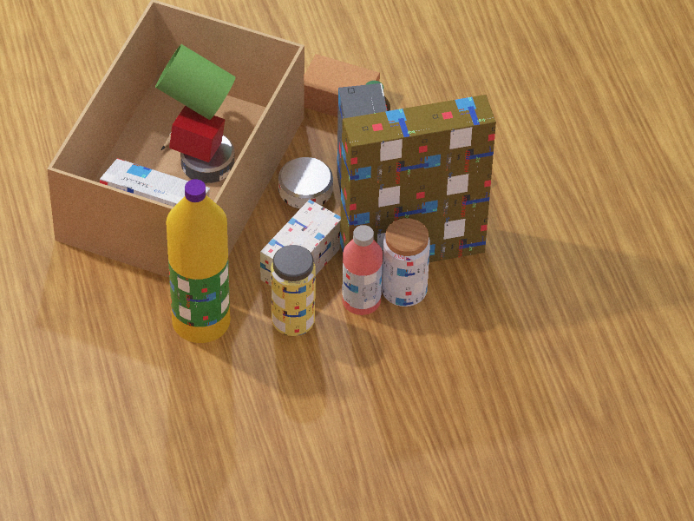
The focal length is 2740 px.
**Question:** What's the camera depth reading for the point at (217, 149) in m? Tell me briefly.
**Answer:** The point at (217, 149) is at a depth of 4.31 metres.

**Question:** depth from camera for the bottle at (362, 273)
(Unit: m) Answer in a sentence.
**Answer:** Seen from the camera, the bottle at (362, 273) lies at a depth of 4.07 metres.

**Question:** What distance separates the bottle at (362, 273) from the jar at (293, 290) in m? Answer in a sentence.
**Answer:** The vector from the bottle at (362, 273) to the jar at (293, 290) has a length of 0.11 metres.

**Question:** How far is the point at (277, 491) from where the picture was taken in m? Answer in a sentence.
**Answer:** The point at (277, 491) appears at a camera distance of 3.95 metres.

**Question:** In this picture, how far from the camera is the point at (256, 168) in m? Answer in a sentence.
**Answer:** The camera sees the point at (256, 168) at a depth of 4.22 metres.

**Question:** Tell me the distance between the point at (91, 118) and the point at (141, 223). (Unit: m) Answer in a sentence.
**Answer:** The distance separating the point at (91, 118) and the point at (141, 223) is roughly 0.21 metres.

